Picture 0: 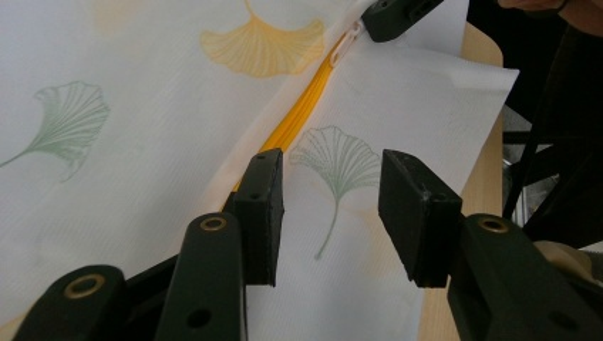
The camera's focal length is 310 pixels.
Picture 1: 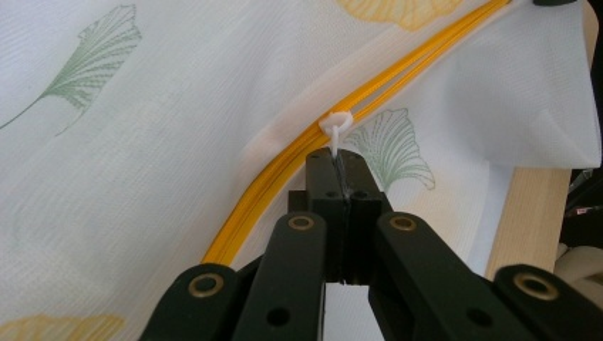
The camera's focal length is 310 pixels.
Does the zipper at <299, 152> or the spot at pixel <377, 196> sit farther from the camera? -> The zipper at <299, 152>
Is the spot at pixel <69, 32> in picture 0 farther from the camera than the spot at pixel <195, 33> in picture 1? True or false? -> True
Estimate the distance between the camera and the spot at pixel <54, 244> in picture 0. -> About 0.114 metres
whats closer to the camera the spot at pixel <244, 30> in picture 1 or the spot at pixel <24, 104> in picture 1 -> The spot at pixel <24, 104> in picture 1
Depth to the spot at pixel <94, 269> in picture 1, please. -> About 0.097 metres
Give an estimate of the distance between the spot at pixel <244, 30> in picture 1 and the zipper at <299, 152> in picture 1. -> About 0.053 metres
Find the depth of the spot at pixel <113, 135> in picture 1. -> About 0.102 metres
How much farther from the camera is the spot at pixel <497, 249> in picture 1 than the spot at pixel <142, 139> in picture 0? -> 0.038 metres
